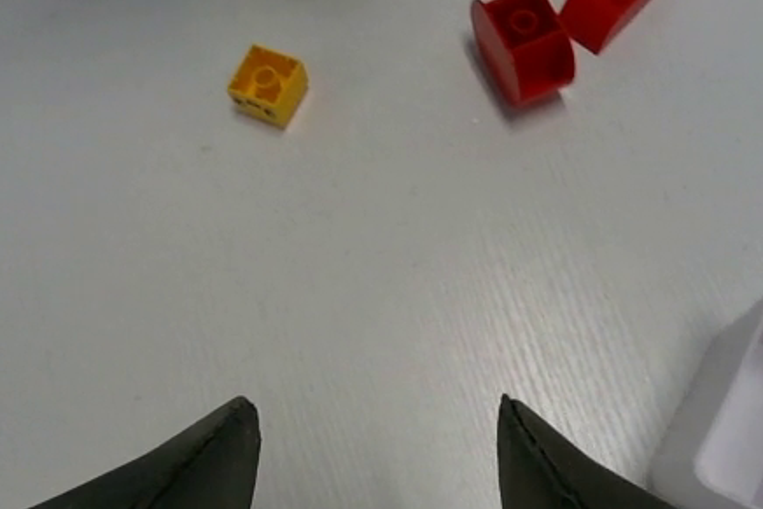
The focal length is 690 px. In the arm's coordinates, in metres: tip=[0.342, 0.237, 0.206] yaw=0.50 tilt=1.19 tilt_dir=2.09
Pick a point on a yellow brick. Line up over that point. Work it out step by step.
Yellow brick: at (268, 88)
Going straight down, the gripper lands at: (418, 489)
Gap right in the picture ~ -0.080 m
Gap up in the picture ~ 0.211 m
Picture right, in the arm's axes = (cos(yaw), sin(yaw)) = (cos(0.50), sin(0.50)) = (0.878, 0.479)
Picture up, in the arm's axes = (-sin(yaw), cos(yaw)) = (-0.479, 0.878)
Move = gap right * picture right + gap up * picture up = -0.080 * (0.878, 0.479) + 0.211 * (-0.479, 0.878) = (-0.171, 0.147) m
Goal = tip + move = (0.342, 0.237) + (-0.171, 0.147) = (0.171, 0.384) m
Distance to move = sqrt((-0.171)**2 + 0.147**2) = 0.225 m
Lined up to begin with (within 0.02 m)? 0.225 >= 0.02, so no
